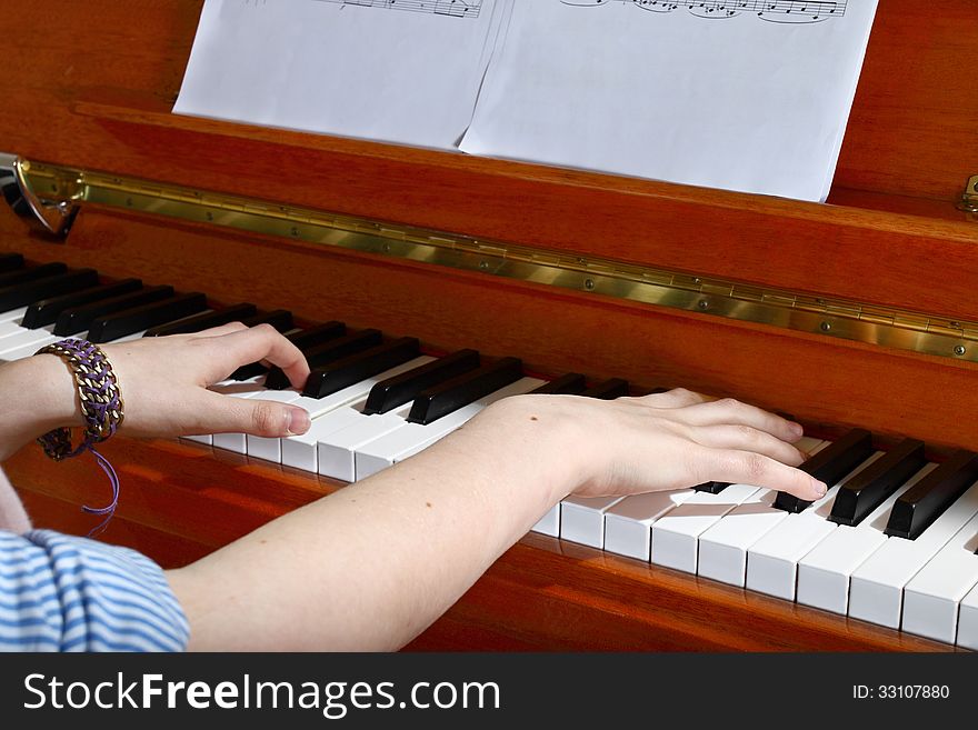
(1) How far into the scene is the white piano key at (429, 431), counting from the camera in inches?
Solution: 39.1
(2) Compared to the purple bracelet at (92, 412), how much farther from the lens is the black piano key at (146, 317) in inches?
Solution: 7.0
(3) If you measured from the camera, would the surface at (742, 59) or the surface at (438, 460) be closer?
Solution: surface at (438, 460)
(4) Can you tell how far the surface at (970, 548) is from the camera in inches?
Solution: 34.3
(5) The surface at (489, 299): less than 70 inches from camera? Reply YES or NO.
Solution: YES
(6) Estimate the real-world distance between the white piano key at (429, 431) and the purple bracelet at (92, 412). I need it in inches.
Solution: 7.2
